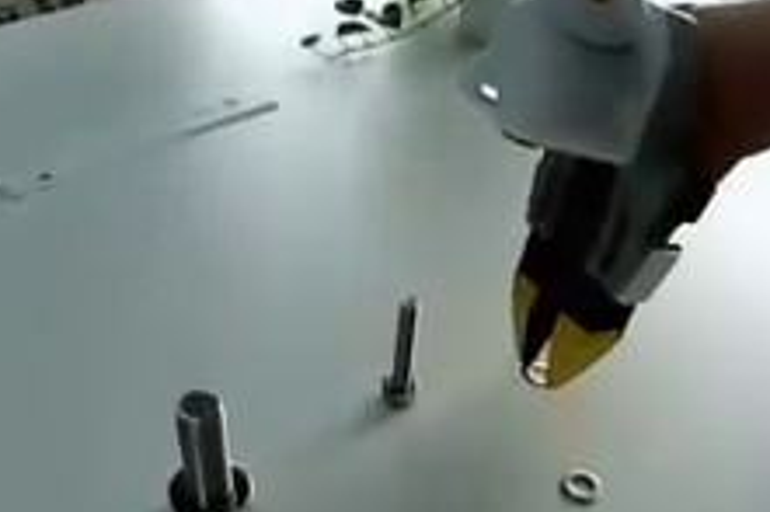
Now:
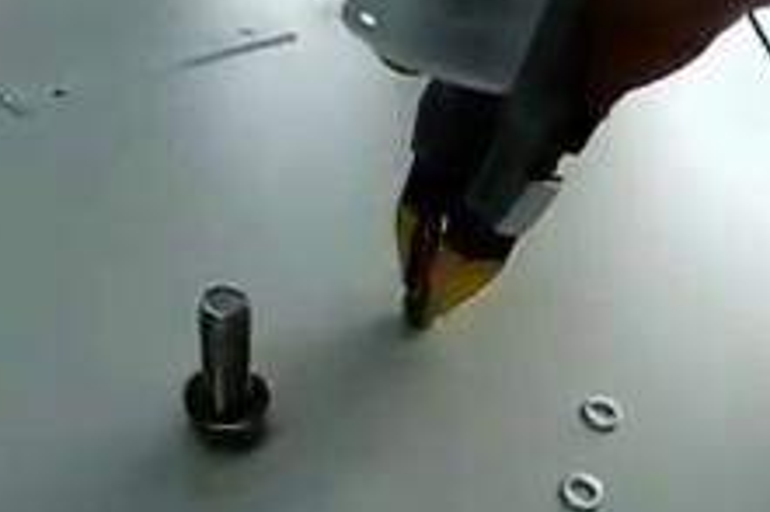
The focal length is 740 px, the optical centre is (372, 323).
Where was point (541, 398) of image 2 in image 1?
[523, 470]
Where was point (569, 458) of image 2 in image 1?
out of view
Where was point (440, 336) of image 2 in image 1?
[422, 416]
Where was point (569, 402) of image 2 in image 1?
[550, 475]
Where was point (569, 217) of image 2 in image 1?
hidden
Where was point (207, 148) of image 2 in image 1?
[192, 228]
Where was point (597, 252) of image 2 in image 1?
hidden
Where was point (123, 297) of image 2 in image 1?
[112, 388]
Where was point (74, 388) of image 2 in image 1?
[67, 482]
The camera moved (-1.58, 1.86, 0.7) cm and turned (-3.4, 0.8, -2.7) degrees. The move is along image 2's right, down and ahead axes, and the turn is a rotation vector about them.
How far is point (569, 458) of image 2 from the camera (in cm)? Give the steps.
In image 1: out of view, so can't triangulate
Depth by eye ≈ 31.1 cm
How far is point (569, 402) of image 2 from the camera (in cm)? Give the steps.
In image 1: (550, 475)
Lens distortion: small
Without the rotation = (550, 475) rotated by (3.4, -0.8, 2.7) degrees = (531, 437)
Shift in x = 531 − 569 = -38 px
Pixels from centre = 531 − 372 = 159 px
Depth = (focal length × move right − pixels from centre × move ahead) ÷ shift = (740 × (-1.58) − 159 × 0.7) ÷ (-38) = (-1169.2 − 111.3) ÷ (-38) = -1280.5 ÷ (-38) = 33.7 cm
